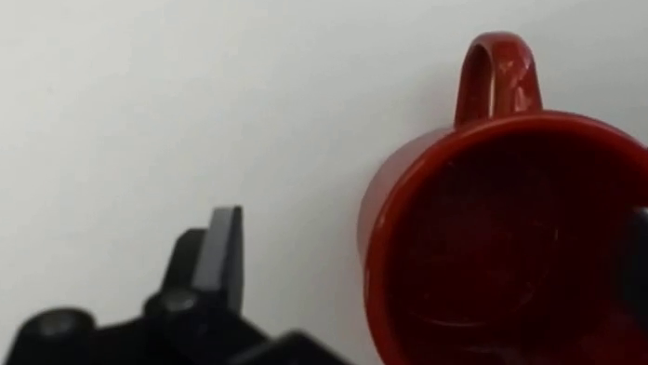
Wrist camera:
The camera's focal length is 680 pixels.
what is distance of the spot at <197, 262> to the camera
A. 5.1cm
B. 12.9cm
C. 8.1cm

B

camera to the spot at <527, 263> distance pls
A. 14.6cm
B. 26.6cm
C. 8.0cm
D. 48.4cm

B

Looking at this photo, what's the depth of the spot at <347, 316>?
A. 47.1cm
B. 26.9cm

B

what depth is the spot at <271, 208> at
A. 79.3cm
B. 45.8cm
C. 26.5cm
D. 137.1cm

C

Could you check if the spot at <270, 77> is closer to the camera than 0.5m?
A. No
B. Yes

B

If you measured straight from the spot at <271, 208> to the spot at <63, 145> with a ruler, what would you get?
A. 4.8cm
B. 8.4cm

B

